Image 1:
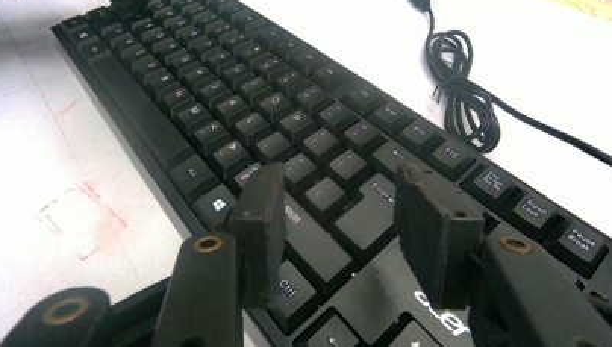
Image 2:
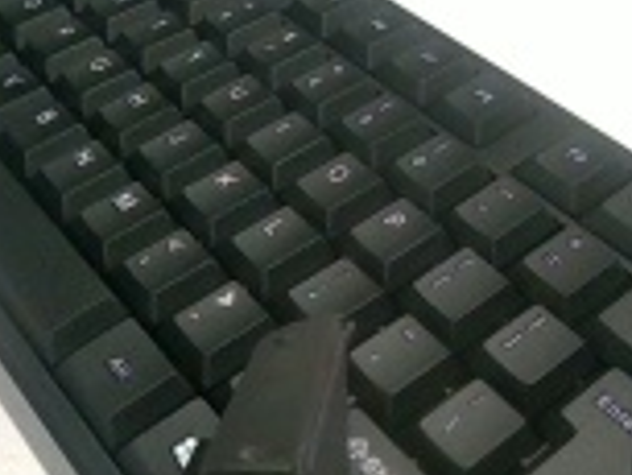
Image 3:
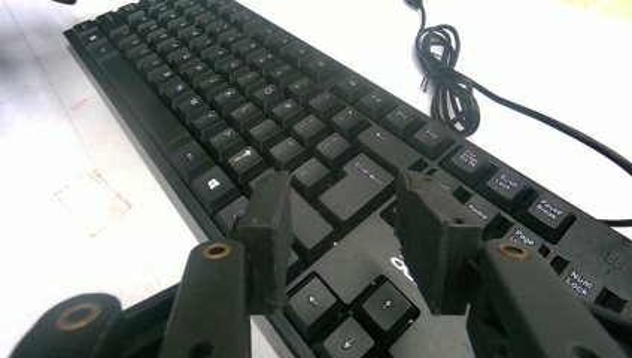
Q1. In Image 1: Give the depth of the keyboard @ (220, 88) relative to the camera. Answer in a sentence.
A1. Measured from the camera, the keyboard @ (220, 88) is 19.1 centimeters away.

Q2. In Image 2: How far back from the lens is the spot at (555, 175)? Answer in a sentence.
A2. The spot at (555, 175) is at a depth of 18.2 centimeters.

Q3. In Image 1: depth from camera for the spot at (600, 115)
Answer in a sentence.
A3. The spot at (600, 115) is at a depth of 20.4 centimeters.

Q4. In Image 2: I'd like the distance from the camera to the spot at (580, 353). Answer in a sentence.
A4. The depth of the spot at (580, 353) is 15.1 centimeters.

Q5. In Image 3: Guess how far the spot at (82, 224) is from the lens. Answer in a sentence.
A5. From the lens, the spot at (82, 224) is about 16.5 centimeters away.

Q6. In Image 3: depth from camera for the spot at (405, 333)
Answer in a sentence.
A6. Seen from the camera, the spot at (405, 333) lies at a depth of 11.4 centimeters.

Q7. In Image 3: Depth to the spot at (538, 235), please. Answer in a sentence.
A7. In camera coordinates, the spot at (538, 235) has a depth of 13.3 centimeters.

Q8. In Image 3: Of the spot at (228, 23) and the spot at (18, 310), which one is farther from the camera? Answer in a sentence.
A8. Out of the spot at (18, 310) and the spot at (228, 23), the one further from the camera is the spot at (228, 23).

